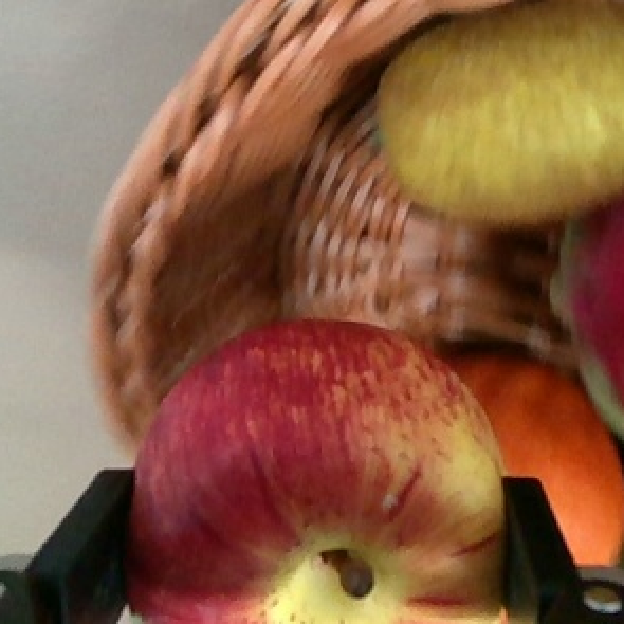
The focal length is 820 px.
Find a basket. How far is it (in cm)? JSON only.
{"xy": [259, 210], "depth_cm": 21.8}
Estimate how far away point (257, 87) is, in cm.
15.7
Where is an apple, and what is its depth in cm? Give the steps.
Pixel: (314, 563)
Endpoints: (132, 523), (502, 523)
Apparent span = 502 − 132 = 370 px
Actual span ≈ 6.3 cm
Distance = focal length × actual span / apparent span = 820 × 6.3 / 370 = 14.0 cm
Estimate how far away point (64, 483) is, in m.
0.316
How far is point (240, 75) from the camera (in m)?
0.160
